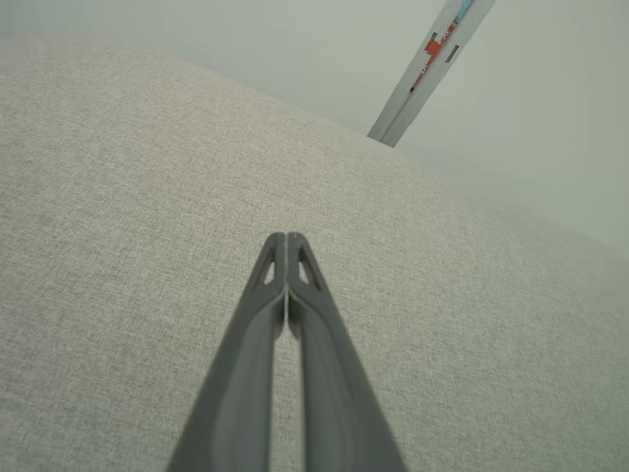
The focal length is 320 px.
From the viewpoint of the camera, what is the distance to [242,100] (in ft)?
1.206

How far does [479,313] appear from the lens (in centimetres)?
27.4

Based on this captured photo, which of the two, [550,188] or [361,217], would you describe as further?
[550,188]

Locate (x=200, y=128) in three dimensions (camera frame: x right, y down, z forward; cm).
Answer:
(-10.7, -10.2, 28.6)

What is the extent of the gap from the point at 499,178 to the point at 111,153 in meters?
0.874

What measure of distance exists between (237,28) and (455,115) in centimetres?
51.1

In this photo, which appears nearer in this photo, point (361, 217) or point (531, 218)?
point (361, 217)

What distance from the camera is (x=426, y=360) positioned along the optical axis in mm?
222

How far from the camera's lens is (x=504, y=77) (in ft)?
2.248

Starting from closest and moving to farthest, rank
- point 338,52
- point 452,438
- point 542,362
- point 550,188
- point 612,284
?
point 452,438 → point 542,362 → point 612,284 → point 338,52 → point 550,188

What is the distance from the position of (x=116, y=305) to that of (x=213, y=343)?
5.5 cm

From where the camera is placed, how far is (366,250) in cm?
26.6

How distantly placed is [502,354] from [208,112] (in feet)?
1.094

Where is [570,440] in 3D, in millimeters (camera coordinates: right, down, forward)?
(177, 142, 235)

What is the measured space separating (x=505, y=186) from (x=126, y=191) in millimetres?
897

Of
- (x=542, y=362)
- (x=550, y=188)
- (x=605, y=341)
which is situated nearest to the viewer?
(x=542, y=362)

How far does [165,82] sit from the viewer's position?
0.324m

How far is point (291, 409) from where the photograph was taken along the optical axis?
6.59 inches

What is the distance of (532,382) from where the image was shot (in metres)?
0.252

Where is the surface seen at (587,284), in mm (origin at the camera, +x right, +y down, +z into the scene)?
(324, 57, 407)

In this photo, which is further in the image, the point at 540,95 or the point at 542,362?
the point at 540,95

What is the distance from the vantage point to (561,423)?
0.240m

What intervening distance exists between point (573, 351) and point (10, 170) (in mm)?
458
